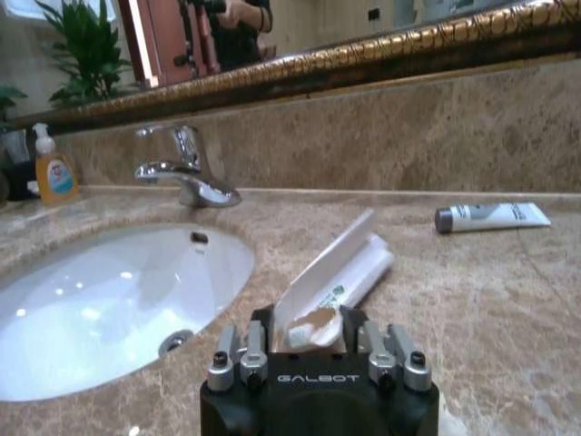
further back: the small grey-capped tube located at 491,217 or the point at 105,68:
the point at 105,68
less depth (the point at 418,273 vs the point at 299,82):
the point at 418,273
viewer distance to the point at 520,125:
37 centimeters
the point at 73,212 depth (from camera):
70 centimeters
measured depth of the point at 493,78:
38 centimeters
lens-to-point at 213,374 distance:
12 centimeters
